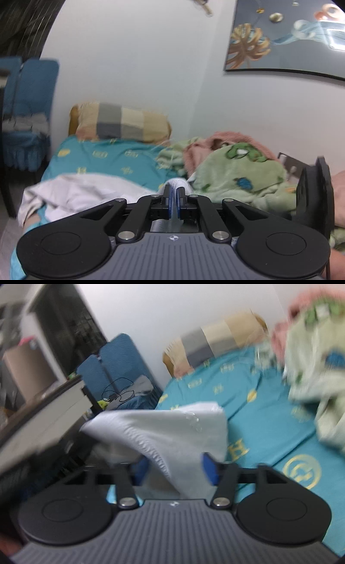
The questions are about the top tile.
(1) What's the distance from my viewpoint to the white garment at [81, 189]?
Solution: about 337 millimetres
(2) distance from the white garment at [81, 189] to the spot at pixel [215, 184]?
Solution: about 446 millimetres
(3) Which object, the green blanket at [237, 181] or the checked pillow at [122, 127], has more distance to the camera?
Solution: the checked pillow
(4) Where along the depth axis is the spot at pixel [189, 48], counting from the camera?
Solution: about 1351 millimetres
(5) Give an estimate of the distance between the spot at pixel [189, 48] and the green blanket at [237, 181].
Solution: about 1394 millimetres
